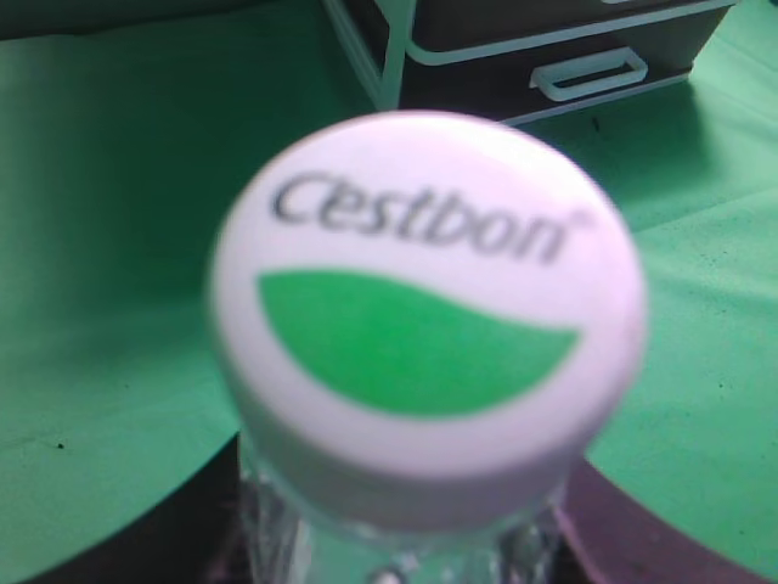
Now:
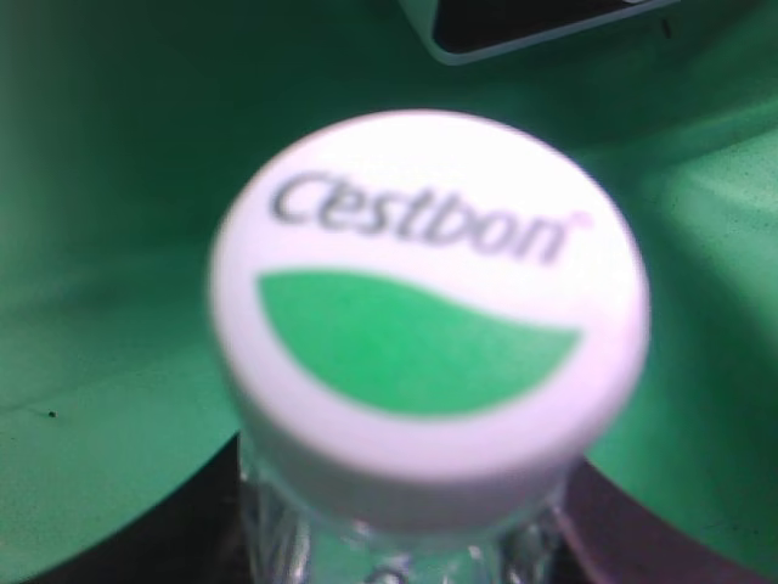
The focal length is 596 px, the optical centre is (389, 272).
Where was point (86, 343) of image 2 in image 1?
[95, 384]
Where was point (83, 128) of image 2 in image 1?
[103, 201]
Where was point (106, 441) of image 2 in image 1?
[107, 470]
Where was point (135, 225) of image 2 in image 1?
[143, 284]
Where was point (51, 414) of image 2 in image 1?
[60, 446]
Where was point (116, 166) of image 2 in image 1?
[129, 233]
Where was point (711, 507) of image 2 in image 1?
hidden
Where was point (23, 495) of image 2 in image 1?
[31, 517]
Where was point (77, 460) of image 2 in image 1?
[80, 487]
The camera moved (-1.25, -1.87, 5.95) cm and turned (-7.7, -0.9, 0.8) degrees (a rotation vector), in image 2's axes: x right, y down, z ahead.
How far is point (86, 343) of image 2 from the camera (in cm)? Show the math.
In image 1: (95, 384)
Lens distortion: small
With the camera's turn undone = (95, 384) rotated by (7.7, 0.9, -0.8) degrees = (112, 306)
Shift in y = 306 - 343 = -37 px
Pixels from centre = 306 - 272 = 34 px
Depth = (focal length · move down - pixels from centre · move ahead) / shift = (596 · (-1.87) - 34 · 5.95) / (-37) = (-1114.52 - 202.3) / (-37) = -1316.82 / (-37) = 35.6 cm
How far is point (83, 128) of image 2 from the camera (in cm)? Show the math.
In image 1: (103, 201)
Lens distortion: small
With the camera's turn undone = (103, 201) rotated by (7.7, 0.9, -0.8) degrees = (106, 123)
Shift in x = 106 - 83 = 23 px
Pixels from centre = 106 - 389 = -283 px
Depth = (focal length · move right - pixels from centre · move ahead) / shift = (596 · (-1.25) - (-283) · 5.95) / 23 = (-745 - (-1683.85)) / 23 = 938.85 / 23 = 40.8 cm
